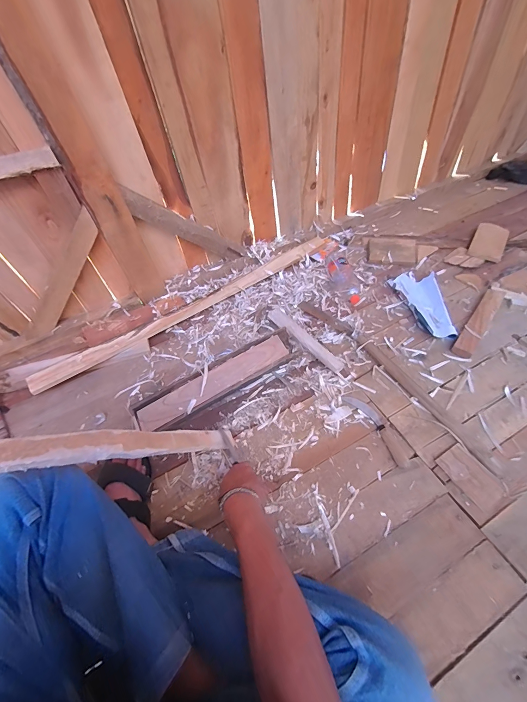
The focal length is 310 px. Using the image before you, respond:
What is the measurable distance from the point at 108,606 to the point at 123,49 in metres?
0.975

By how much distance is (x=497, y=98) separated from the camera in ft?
3.934

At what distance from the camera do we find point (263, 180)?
95.1cm

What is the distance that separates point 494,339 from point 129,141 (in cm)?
103.7

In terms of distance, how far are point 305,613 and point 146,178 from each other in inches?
35.53

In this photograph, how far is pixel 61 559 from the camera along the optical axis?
0.422m

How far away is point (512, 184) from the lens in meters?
1.325

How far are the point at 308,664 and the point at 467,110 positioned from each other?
5.309ft

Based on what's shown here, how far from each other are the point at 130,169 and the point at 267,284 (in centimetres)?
47.3

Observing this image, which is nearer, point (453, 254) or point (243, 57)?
point (243, 57)

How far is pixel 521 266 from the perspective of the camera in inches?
39.41

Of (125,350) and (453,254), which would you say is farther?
(453,254)

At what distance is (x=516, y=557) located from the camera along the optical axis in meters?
0.557

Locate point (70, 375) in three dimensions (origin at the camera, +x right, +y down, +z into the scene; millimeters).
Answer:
(-483, 62, 784)

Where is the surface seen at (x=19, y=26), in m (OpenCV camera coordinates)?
(-0.406, -0.540, 0.522)

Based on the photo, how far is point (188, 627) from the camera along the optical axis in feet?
1.431

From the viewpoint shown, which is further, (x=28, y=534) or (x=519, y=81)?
(x=519, y=81)

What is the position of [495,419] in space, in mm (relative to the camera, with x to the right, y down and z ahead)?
(527, 157, 712)

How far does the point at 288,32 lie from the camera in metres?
0.731

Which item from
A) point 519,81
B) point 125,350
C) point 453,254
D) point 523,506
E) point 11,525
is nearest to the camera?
point 11,525

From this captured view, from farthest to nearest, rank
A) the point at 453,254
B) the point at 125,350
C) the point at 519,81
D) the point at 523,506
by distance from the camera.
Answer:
the point at 519,81
the point at 453,254
the point at 125,350
the point at 523,506

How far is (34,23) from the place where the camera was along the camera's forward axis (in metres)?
0.529

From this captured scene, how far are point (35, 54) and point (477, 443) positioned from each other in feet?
3.682
